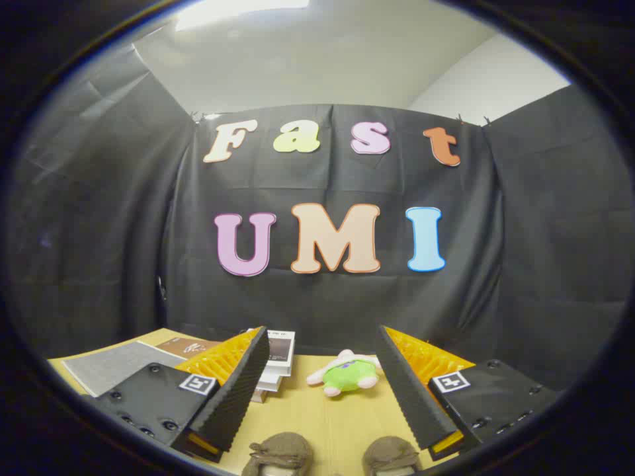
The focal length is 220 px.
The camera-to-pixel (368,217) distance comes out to 92 cm.
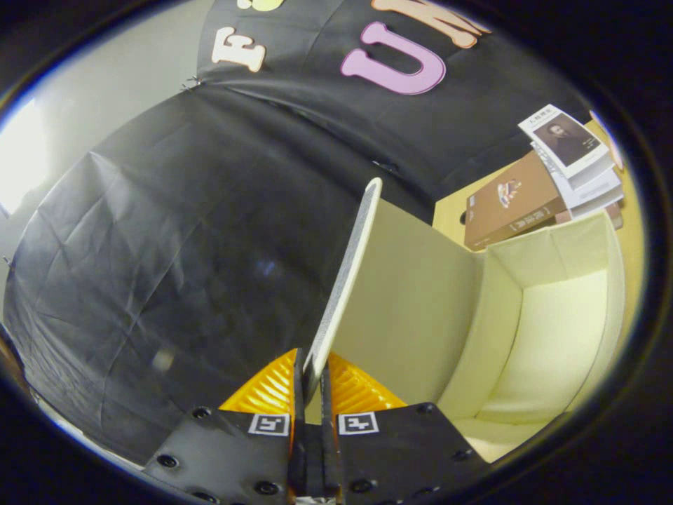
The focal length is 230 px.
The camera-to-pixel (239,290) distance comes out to 54 cm.
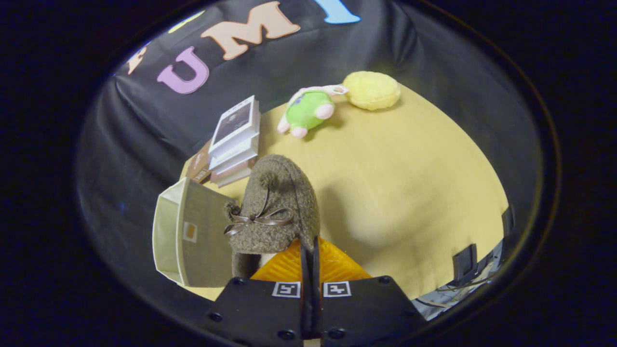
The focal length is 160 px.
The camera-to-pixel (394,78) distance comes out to 56 cm.
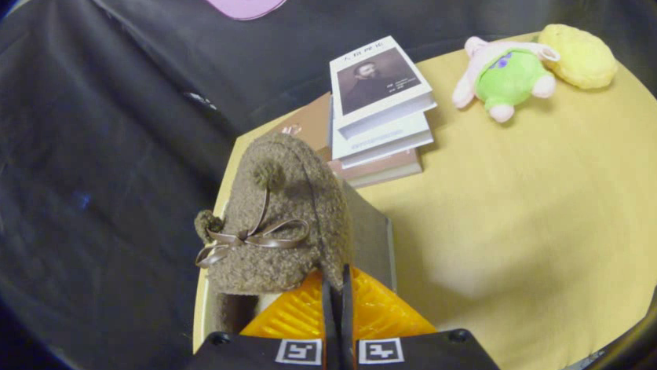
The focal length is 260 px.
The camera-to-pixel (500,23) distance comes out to 48 cm.
